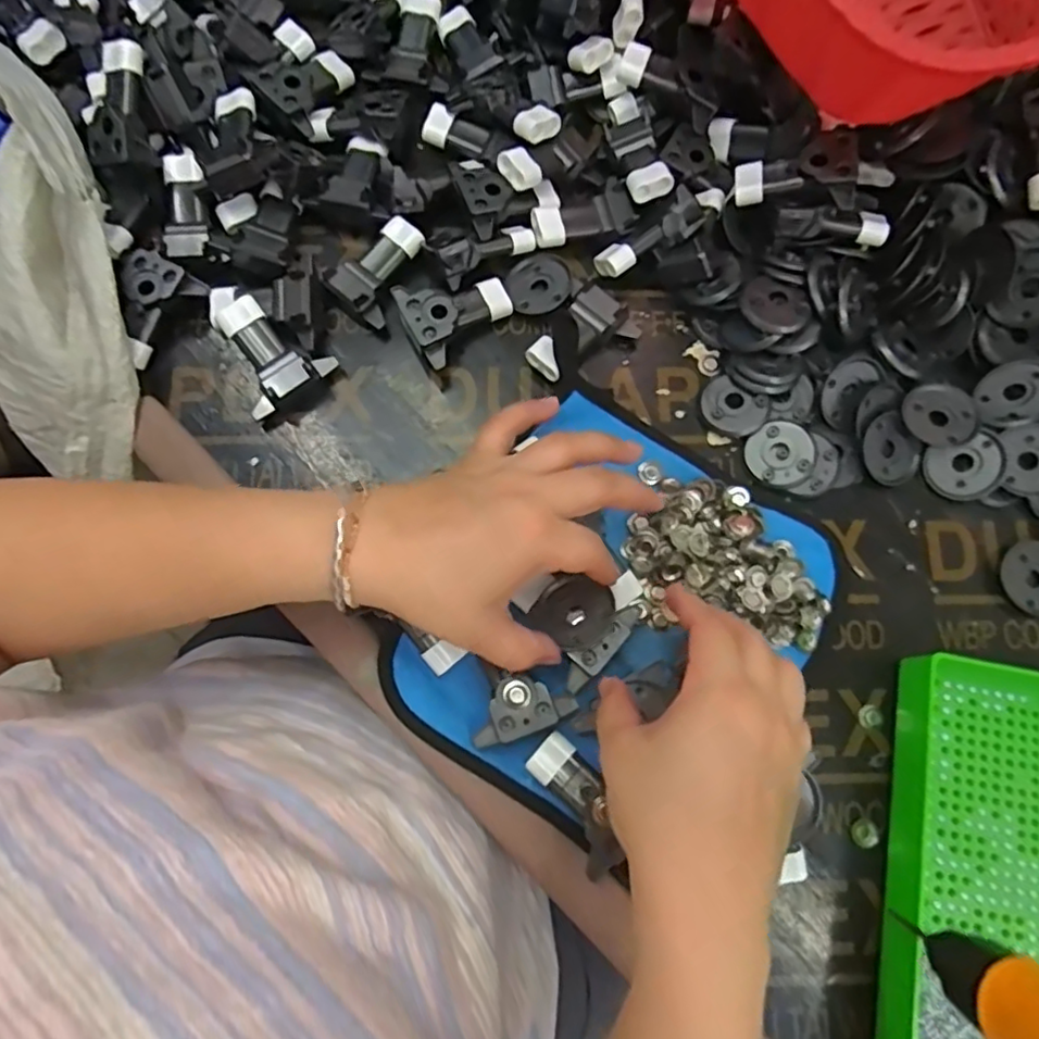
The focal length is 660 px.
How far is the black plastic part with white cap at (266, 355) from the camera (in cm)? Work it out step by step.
Opposite edges: (217, 288), (292, 396)
True size ≈ 7.8 cm
Size in pixels = √((292 − 217)² + (396 − 288)²) = 131 px
Depth = focal length × true size / size in pixels = 660 × 7.8 / 131 = 39.3 cm
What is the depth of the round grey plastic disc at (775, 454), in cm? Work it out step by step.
Opposite edges: (743, 454), (815, 454)
True size ≈ 4.3 cm
Size in pixels = 815 − 743 = 72 px
Depth = focal length × true size / size in pixels = 660 × 4.3 / 72 = 39.4 cm
